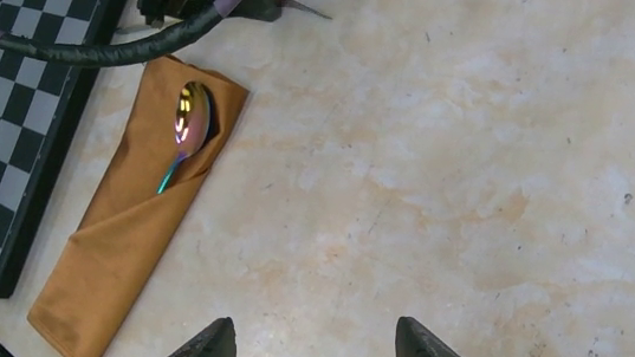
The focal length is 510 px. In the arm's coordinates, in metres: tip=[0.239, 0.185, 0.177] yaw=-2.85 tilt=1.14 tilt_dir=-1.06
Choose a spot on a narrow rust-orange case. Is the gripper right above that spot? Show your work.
Narrow rust-orange case: at (129, 224)
Spot straight below the gripper: (440, 350)
Error right in the image ≈ -0.228 m
Error up in the image ≈ 0.098 m
Image right, in the arm's axes = (cos(yaw), sin(yaw)) = (cos(-2.85), sin(-2.85)) = (-0.958, -0.287)
Image up, in the arm's axes = (-sin(yaw), cos(yaw)) = (0.287, -0.958)
Move = error right × image right + error up × image up = -0.228 × (-0.958, -0.287) + 0.098 × (0.287, -0.958) = (0.247, -0.028) m
New position = tip + move = (0.239, 0.185) + (0.247, -0.028) = (0.486, 0.157) m
Distance to move = √(0.247² + (-0.028)²) = 0.249 m
Lined up (within 0.02 m)? 0.249 ≥ 0.02, so no
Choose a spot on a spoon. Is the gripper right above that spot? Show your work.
Spoon: at (189, 114)
Spot straight below the gripper: (440, 350)
Error right in the image ≈ -0.166 m
Error up in the image ≈ 0.169 m
Image right, in the arm's axes = (cos(yaw), sin(yaw)) = (cos(-2.85), sin(-2.85)) = (-0.958, -0.287)
Image up, in the arm's axes = (-sin(yaw), cos(yaw)) = (0.287, -0.958)
Move = error right × image right + error up × image up = -0.166 × (-0.958, -0.287) + 0.169 × (0.287, -0.958) = (0.208, -0.114) m
New position = tip + move = (0.239, 0.185) + (0.208, -0.114) = (0.447, 0.071) m
Distance to move = √(0.208² + (-0.114)²) = 0.237 m
Lined up (within 0.02 m)? 0.237 ≥ 0.02, so no
